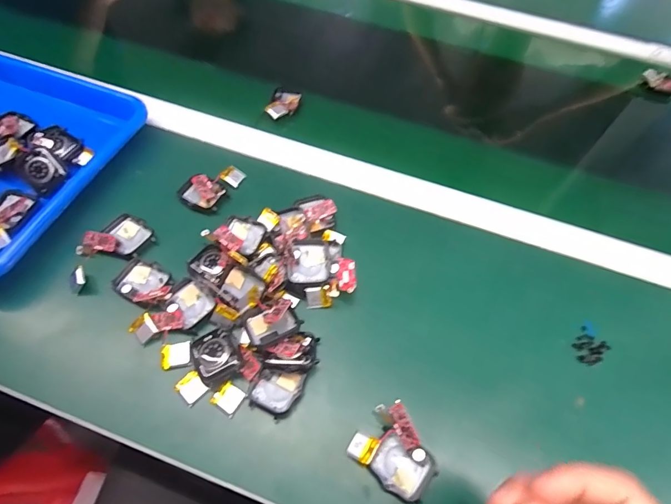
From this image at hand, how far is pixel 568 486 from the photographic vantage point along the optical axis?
0.191 meters

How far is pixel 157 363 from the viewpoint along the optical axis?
1.047 feet

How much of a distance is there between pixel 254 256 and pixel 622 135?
75.9 centimetres

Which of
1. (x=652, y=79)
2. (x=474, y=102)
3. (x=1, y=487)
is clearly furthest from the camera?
(x=474, y=102)

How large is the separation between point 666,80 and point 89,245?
77.9 centimetres

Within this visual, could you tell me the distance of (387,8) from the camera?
1.373 metres

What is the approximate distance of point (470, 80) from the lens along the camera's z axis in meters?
1.059

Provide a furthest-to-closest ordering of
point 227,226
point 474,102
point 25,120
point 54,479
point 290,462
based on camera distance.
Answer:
1. point 474,102
2. point 54,479
3. point 25,120
4. point 227,226
5. point 290,462

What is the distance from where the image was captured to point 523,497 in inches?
7.71

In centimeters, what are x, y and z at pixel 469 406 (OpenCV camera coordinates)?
(26.4, 30.5, 76.5)

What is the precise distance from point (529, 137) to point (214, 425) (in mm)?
1057

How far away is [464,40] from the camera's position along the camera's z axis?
1.074 meters

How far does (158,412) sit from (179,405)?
18mm

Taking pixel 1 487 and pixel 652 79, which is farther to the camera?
pixel 1 487

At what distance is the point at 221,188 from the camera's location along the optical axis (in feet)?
1.319

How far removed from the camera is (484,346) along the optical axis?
766mm

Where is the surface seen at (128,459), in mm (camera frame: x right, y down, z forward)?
(-268, 268, 501)

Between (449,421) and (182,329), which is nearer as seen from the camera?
(182,329)

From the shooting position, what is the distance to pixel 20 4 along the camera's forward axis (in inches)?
45.22

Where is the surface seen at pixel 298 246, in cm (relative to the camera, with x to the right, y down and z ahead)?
(-3.4, -0.5, 35.6)

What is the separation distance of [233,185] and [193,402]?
216 millimetres

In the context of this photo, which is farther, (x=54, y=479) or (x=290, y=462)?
(x=54, y=479)

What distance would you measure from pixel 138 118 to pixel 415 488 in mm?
442
